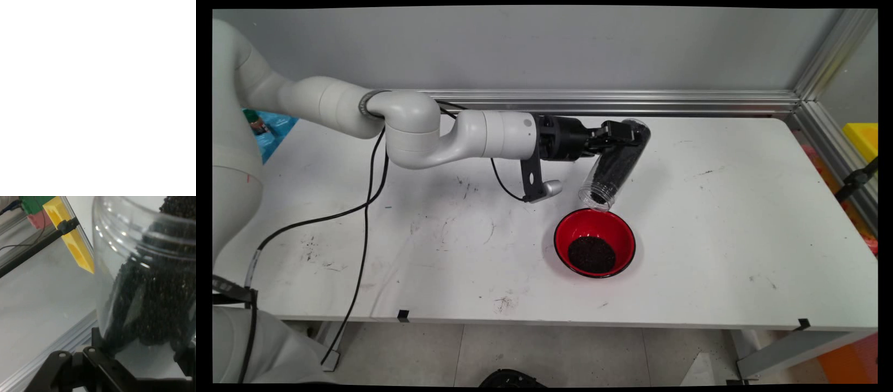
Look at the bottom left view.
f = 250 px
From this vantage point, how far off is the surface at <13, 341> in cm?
113.1
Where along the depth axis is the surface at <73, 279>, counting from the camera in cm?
131.8
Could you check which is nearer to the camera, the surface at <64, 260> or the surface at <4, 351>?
surface at <4, 351>
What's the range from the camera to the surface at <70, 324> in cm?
107.0
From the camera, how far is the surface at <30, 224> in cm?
228.0
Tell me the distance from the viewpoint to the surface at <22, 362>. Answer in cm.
102.0
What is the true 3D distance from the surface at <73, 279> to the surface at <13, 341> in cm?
43.2
